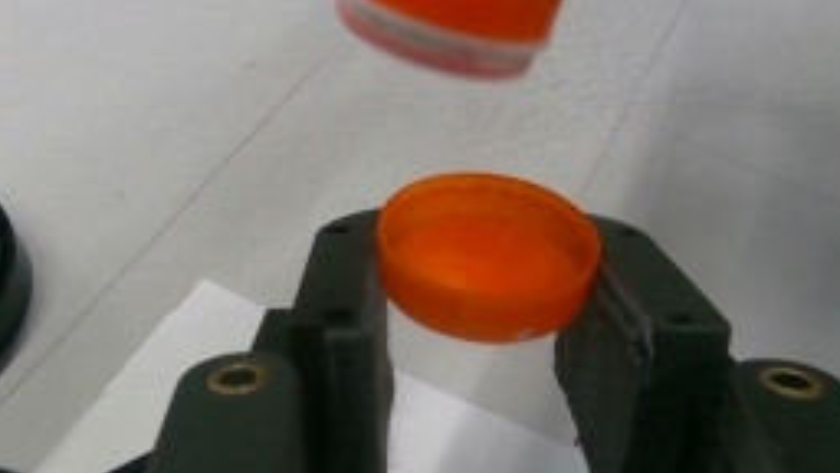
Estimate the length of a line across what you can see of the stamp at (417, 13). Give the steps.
Physical span ≈ 2.4 cm
Opposite edges: (339, 13), (556, 13)
Apparent span = 556 − 339 = 217 px
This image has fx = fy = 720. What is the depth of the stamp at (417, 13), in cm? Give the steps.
Distance = focal length × physical span ÷ apparent span = 720 × 2.4 ÷ 217 = 8.0 cm
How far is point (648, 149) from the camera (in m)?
0.217
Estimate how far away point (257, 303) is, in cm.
17.5
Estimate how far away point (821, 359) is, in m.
0.182
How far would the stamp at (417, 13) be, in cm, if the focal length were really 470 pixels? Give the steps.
Distance = focal length × physical span ÷ apparent span = 470 × 2.4 ÷ 217 = 5.2 cm
